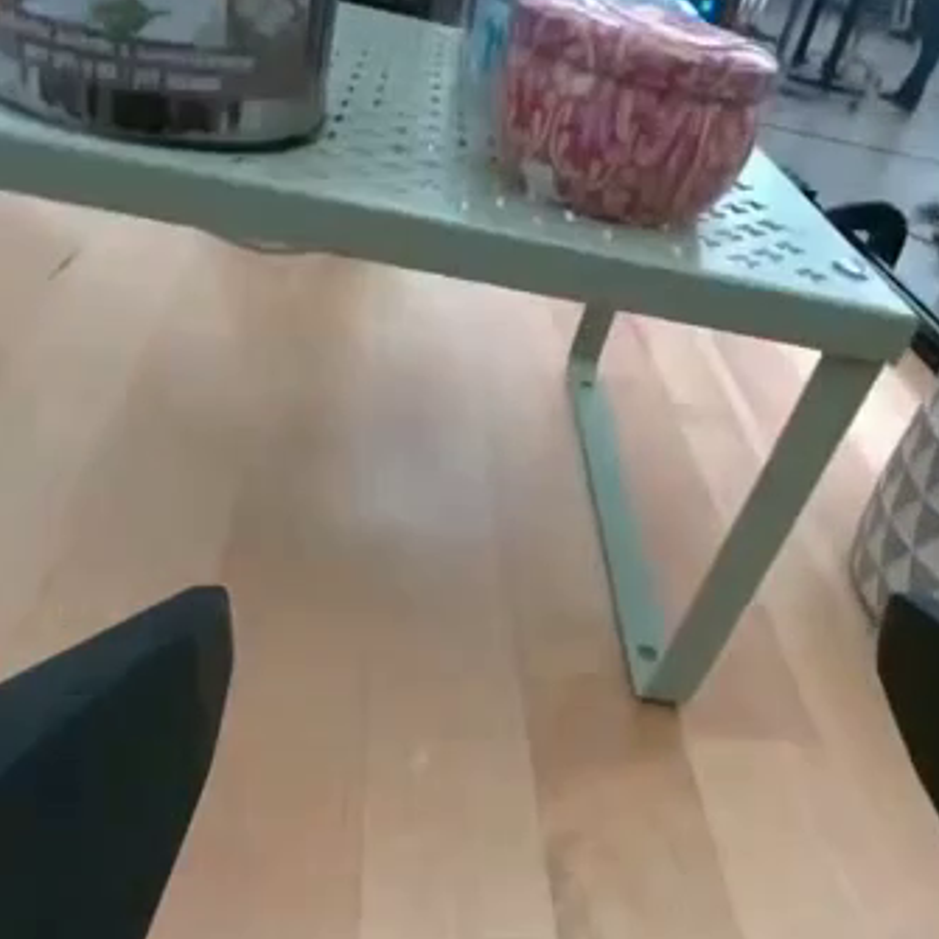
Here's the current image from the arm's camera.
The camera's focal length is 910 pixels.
Does the ray from the fingers go within 3.5 cm of the pink holder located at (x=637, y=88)? Format: JSON Answer: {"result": false}
Is the pink holder still farther away than 20 cm along the line the tool tip is pointing? Format: JSON Answer: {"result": false}
